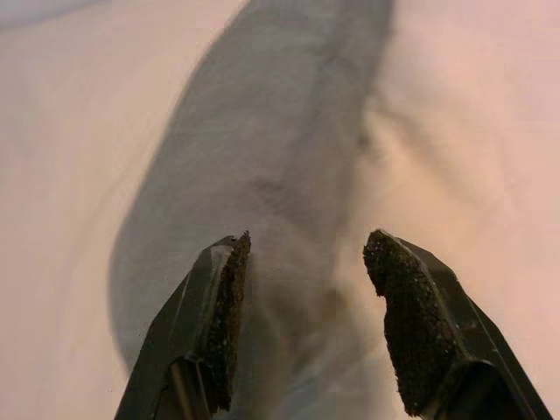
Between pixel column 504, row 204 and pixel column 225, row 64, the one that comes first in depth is pixel column 504, row 204.
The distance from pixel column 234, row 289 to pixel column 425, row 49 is 25 centimetres.
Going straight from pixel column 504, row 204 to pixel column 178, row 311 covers 19 centimetres.
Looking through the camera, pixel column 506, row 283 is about 18 centimetres away.
